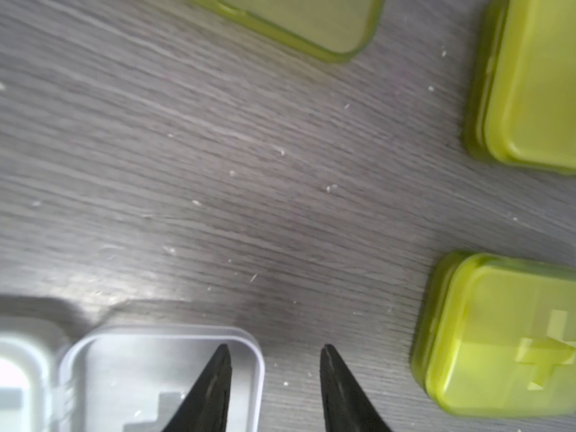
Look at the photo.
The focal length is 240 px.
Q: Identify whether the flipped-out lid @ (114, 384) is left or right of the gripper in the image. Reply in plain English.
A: For alignment with the flipped-out lid @ (114, 384), the direction of travel is left.
